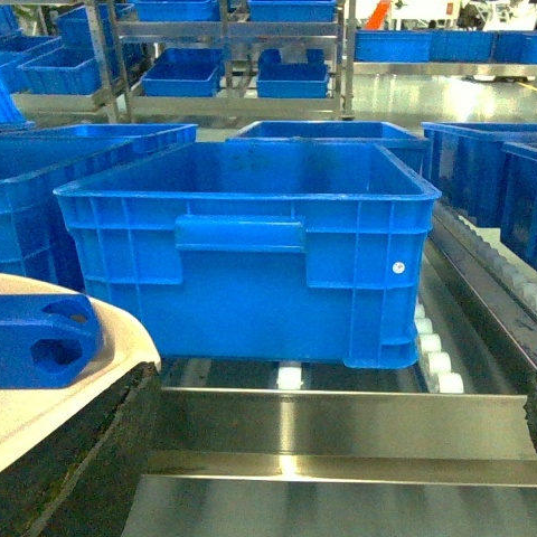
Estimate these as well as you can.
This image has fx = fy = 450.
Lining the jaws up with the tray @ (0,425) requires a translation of 17 cm left and 12 cm down.
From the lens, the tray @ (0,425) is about 24 cm away.
